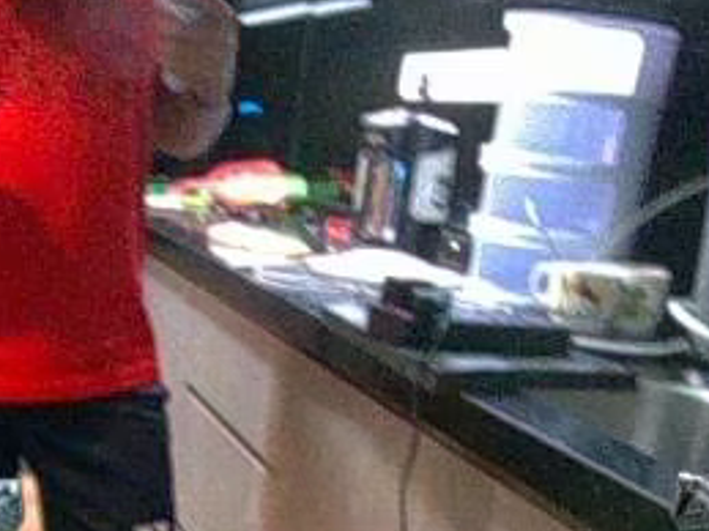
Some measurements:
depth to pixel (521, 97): 1519 mm
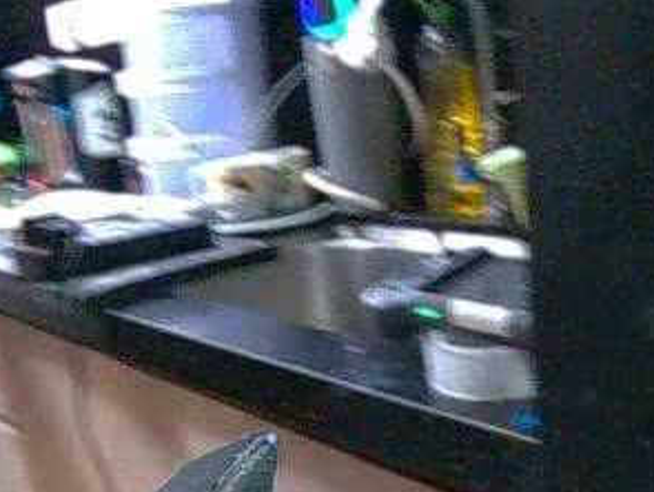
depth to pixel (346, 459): 603 mm
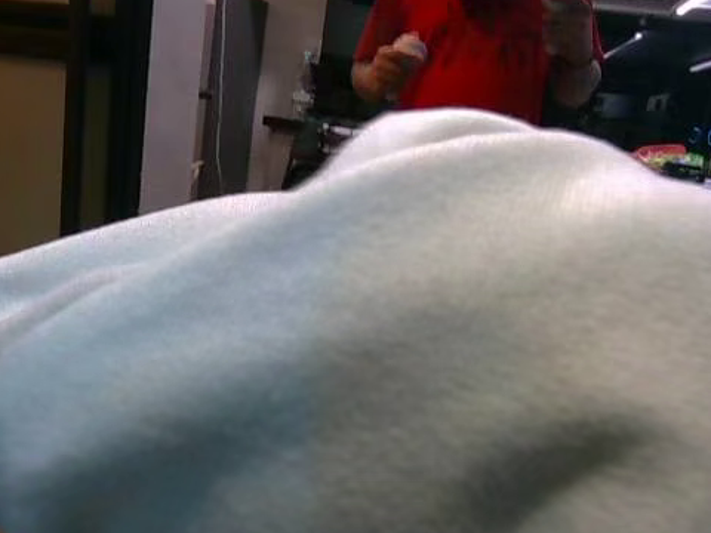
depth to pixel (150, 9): 988 mm
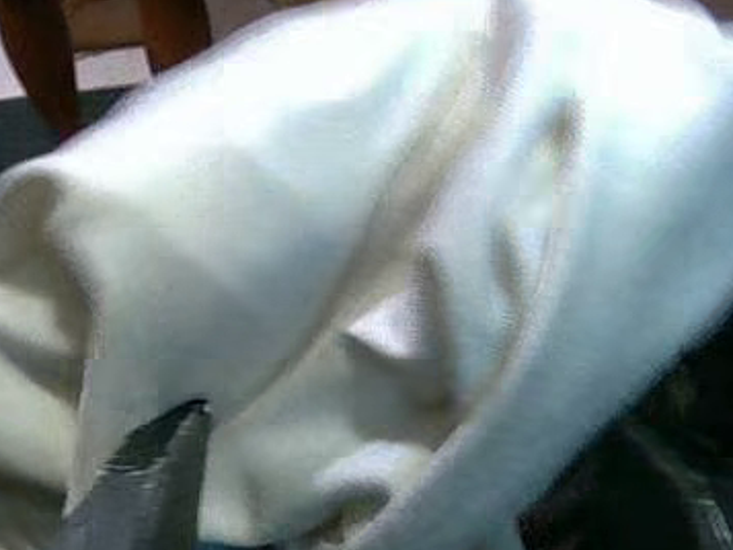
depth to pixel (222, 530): 109 mm
